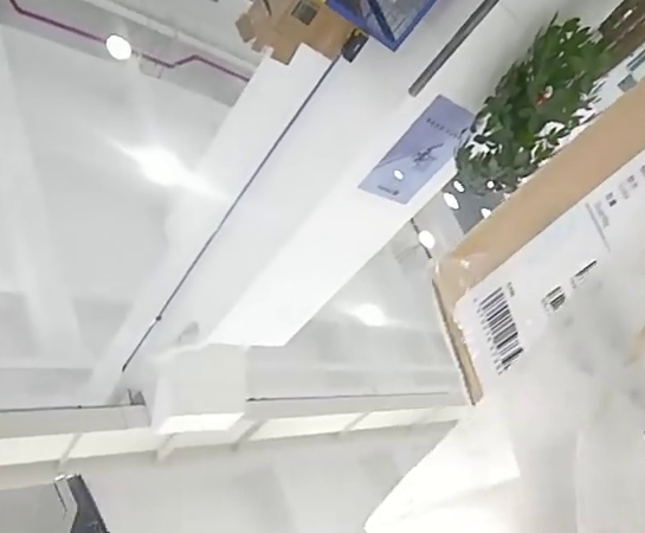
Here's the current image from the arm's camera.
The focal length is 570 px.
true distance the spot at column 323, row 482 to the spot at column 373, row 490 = 46 cm
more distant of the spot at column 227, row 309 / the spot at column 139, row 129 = The spot at column 139, row 129
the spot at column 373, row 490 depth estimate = 458 cm
